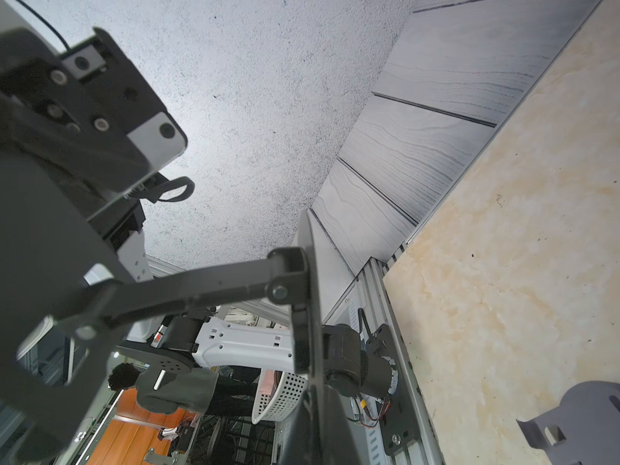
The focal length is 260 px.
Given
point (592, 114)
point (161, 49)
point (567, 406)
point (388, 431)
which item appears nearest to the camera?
point (567, 406)

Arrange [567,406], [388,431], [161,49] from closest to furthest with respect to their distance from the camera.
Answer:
[567,406] → [388,431] → [161,49]

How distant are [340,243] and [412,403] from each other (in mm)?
368

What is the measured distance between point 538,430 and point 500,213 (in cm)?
24.6

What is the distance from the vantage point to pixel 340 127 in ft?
1.765

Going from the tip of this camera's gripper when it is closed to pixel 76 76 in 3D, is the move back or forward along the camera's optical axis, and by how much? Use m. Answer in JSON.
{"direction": "forward", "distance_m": 0.031}

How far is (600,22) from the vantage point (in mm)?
338

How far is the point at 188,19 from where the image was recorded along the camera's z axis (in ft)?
1.551

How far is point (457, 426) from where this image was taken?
0.290 meters

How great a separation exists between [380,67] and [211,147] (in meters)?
0.365

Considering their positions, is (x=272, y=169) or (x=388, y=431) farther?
(x=272, y=169)

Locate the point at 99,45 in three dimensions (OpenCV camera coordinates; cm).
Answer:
(-9.5, -7.9, 12.9)

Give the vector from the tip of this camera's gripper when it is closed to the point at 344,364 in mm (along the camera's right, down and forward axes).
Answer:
(43, 117, 262)

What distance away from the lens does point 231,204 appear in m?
0.628

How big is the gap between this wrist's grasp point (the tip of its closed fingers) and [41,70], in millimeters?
158

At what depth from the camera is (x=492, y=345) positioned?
0.293 meters

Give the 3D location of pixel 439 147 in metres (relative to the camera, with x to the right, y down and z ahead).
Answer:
(0.265, -0.160, 0.525)

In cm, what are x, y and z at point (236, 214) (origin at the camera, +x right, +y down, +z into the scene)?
(-17.3, -3.8, 63.9)

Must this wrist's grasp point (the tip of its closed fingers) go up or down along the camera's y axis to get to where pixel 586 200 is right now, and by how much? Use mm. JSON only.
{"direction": "up", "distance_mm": 88}

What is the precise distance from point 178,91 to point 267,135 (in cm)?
17.9

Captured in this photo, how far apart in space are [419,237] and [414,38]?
0.326m

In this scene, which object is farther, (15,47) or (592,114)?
(592,114)

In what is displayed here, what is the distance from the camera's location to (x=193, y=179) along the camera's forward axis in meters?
0.602

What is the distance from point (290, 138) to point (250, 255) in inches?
11.78

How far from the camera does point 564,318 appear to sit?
242 mm

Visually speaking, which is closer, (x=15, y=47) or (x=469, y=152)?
(x=15, y=47)

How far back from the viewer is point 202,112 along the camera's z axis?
0.540 meters
